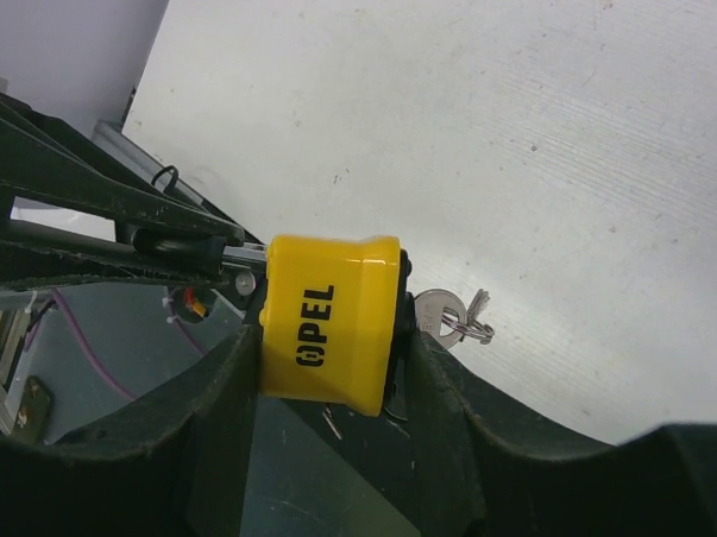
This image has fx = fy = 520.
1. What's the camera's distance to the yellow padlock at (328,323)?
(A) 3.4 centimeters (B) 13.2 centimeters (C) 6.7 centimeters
(B)
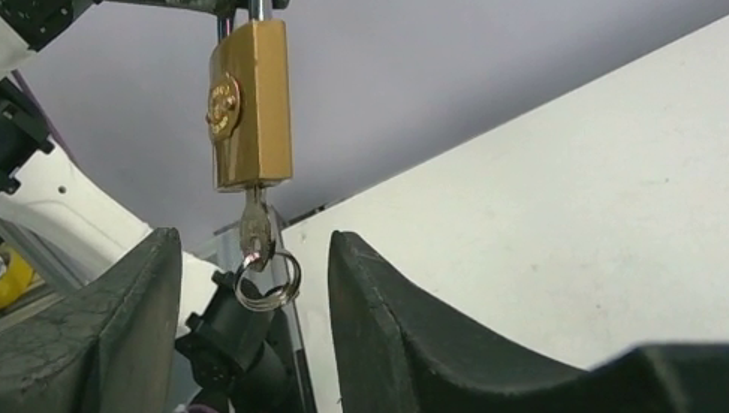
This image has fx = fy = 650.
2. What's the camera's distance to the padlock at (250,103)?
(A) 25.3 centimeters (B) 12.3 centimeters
(B)
